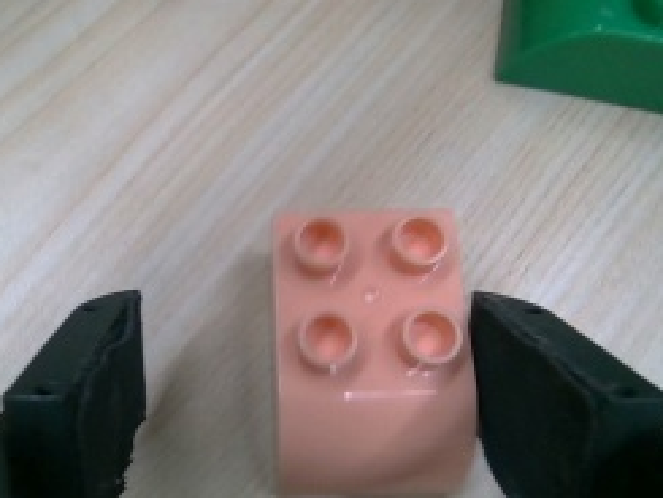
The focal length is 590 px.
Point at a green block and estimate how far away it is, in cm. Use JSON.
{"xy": [661, 47], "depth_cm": 11.5}
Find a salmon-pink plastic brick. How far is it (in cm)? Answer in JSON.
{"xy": [372, 309], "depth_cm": 8.7}
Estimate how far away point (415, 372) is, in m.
0.09
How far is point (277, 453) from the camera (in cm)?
9.9
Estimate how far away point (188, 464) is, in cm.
10.9
